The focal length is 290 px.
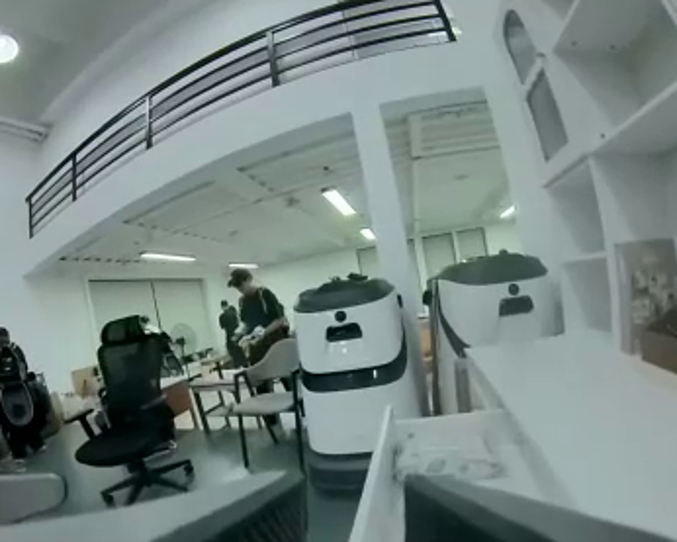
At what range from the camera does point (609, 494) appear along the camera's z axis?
172 millimetres

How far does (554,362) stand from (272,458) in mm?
1812

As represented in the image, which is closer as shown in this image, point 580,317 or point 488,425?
point 488,425

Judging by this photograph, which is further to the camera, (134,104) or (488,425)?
(134,104)

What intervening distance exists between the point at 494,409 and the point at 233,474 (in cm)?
175.5

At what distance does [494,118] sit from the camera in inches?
74.12

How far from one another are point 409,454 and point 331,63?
2.854 m

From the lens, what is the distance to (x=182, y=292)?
4.883 metres

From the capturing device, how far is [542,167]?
0.842 meters

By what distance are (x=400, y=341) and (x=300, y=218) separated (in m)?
3.316

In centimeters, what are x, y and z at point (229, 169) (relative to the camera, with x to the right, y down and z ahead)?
(-104.2, -100.4, 281.7)

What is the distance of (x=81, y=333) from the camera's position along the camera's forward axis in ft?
12.853

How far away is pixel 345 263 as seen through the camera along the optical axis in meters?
4.497

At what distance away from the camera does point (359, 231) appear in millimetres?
4467

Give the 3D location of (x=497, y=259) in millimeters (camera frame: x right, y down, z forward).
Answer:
(712, -73, 1237)

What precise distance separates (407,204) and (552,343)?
3.525m

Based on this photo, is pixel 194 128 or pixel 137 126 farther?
pixel 137 126

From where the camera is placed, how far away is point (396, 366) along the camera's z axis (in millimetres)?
1273

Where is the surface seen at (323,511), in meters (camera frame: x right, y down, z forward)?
(-0.085, 1.118, 1.100)

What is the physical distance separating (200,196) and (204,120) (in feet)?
3.375

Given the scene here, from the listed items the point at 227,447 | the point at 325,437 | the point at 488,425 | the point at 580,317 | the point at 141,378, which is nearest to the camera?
the point at 488,425

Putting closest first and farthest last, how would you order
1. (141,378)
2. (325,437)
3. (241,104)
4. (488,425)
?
1. (488,425)
2. (325,437)
3. (141,378)
4. (241,104)

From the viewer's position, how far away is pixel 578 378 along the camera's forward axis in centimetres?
46.6
